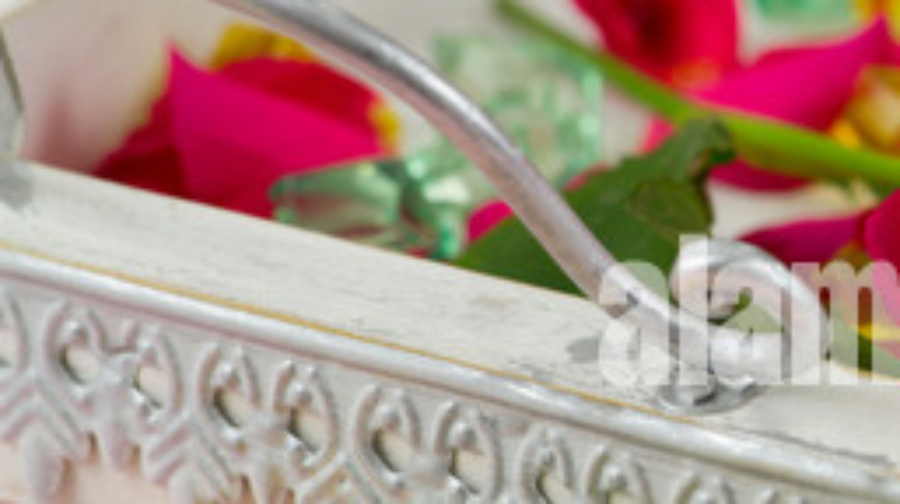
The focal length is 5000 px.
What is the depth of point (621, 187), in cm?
70.0
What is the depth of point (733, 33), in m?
0.824
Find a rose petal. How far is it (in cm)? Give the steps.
Location: (246, 131)
Opposite edges: (99, 166), (372, 103)
Apparent size = √((372 − 99)² + (166 − 103)²) = 280 px
Real size ≈ 4.2 cm
Distance = focal length × real size ÷ apparent size = 5000 × 4.2 ÷ 280 = 75.0 cm
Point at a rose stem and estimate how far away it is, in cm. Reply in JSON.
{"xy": [740, 124], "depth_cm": 76.2}
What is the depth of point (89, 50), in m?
0.742
